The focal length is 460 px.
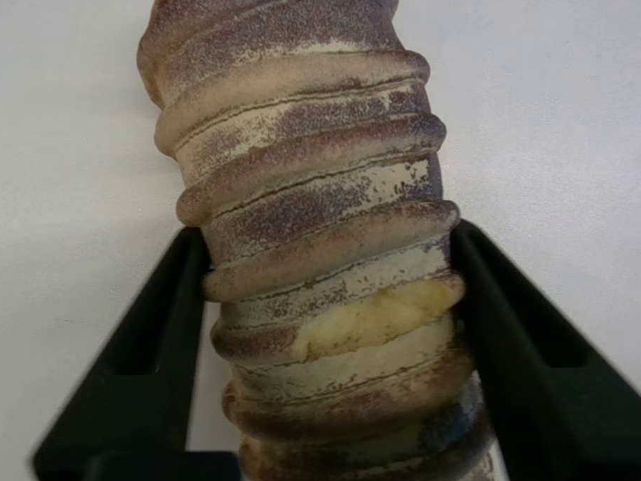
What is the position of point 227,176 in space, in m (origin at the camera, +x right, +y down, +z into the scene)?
(-0.019, -0.013, 0.093)

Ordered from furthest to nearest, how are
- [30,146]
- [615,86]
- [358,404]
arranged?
[615,86] → [30,146] → [358,404]

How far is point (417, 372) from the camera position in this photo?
92 mm

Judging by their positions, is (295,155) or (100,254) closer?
(295,155)

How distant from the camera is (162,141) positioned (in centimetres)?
10.5

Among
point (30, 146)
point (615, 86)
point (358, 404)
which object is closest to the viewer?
point (358, 404)

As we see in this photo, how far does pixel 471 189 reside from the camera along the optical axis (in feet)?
0.476

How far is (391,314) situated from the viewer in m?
0.091

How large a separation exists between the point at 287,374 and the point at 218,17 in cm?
7.4

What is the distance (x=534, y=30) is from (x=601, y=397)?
122 mm

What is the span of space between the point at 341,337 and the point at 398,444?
0.98 inches

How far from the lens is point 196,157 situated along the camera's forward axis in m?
0.099

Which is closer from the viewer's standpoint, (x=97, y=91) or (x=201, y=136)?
(x=201, y=136)

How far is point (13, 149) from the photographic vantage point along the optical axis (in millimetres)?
128

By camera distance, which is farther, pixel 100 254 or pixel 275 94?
pixel 100 254

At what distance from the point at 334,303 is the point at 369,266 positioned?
0.010m

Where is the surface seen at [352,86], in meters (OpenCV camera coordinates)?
(0.006, -0.032, 0.095)

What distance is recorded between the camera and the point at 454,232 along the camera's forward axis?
11.0cm

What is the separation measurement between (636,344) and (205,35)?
0.513ft

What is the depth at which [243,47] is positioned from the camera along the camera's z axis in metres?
0.092

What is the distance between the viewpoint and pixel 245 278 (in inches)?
3.64

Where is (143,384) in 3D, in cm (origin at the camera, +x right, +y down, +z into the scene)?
(-3.0, 2.5, 7.6)
